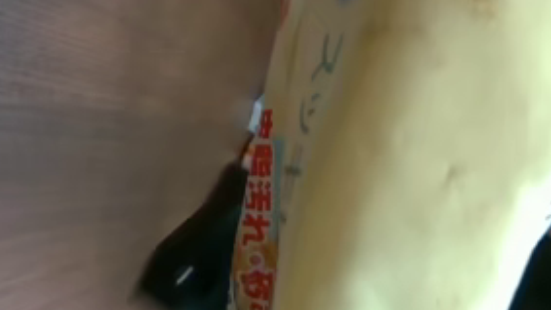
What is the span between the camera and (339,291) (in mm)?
67

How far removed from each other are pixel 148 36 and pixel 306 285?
0.36 meters

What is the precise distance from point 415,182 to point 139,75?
376mm

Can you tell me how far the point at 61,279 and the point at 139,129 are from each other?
12.2 centimetres

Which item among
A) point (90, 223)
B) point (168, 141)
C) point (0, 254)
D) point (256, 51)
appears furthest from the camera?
point (256, 51)

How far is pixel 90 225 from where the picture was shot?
1.586 feet

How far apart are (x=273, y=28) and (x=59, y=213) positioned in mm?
331

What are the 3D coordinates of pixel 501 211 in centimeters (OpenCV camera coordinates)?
(2.4, 0.6, 6.4)

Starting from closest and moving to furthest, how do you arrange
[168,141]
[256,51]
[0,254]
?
[0,254] < [168,141] < [256,51]

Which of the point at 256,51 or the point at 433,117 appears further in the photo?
the point at 256,51

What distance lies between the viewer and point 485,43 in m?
0.06

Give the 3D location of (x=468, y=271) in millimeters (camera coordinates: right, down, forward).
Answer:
(20, 12, 65)

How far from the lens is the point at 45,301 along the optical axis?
0.48 metres

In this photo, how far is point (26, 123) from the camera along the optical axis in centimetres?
33.1

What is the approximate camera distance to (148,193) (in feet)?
1.87

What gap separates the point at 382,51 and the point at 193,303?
168mm

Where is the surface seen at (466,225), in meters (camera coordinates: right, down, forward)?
(0.020, 0.007, 0.065)

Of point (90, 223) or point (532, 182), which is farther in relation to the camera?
point (90, 223)

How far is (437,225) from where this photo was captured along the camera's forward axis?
6.5cm

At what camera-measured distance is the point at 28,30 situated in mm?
292

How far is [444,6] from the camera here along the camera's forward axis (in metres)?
0.06

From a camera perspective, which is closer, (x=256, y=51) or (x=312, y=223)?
(x=312, y=223)
